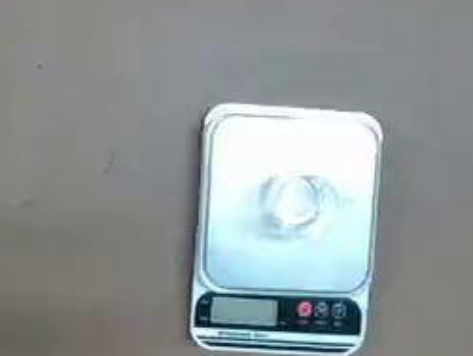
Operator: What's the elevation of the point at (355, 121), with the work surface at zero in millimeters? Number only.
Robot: 26
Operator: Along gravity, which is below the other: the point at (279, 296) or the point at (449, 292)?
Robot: point at (449, 292)
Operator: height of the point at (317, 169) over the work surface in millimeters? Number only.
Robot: 30
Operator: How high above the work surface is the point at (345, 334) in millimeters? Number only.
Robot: 15
